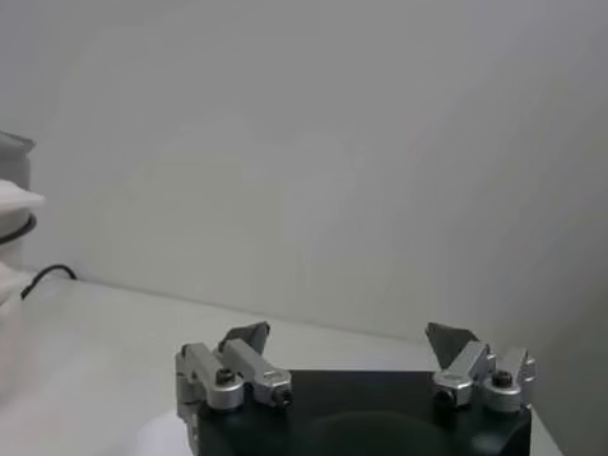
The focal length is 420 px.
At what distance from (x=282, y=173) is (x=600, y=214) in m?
0.417

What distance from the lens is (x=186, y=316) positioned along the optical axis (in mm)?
580

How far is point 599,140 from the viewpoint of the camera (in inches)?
19.73

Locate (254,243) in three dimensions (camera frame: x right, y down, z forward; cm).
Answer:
(-6.9, 2.3, 60.3)

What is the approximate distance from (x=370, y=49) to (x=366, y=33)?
0.063ft

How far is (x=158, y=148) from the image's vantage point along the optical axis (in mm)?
609

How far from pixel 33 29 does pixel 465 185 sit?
2.095 ft

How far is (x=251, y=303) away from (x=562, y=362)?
0.444 m

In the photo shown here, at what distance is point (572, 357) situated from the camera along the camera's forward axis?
553mm

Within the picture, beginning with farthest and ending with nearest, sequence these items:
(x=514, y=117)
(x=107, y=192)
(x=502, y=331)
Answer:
(x=107, y=192), (x=502, y=331), (x=514, y=117)

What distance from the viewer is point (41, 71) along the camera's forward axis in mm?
631

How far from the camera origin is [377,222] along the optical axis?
1.860 ft

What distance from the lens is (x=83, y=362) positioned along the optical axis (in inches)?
17.32

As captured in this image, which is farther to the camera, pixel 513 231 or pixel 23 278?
pixel 513 231

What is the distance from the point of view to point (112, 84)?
0.615 metres

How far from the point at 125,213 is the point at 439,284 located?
0.459 meters

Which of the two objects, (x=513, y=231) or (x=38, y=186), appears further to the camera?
(x=38, y=186)

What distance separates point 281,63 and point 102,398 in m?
0.432

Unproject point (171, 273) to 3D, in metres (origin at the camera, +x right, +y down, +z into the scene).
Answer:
(-0.194, 0.067, 0.633)

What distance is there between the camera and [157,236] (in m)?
0.627

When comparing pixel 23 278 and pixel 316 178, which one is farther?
pixel 316 178

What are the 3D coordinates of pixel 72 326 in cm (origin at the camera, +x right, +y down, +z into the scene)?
(-27.2, 11.6, 50.9)

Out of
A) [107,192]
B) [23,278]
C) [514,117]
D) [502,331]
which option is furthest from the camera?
[107,192]
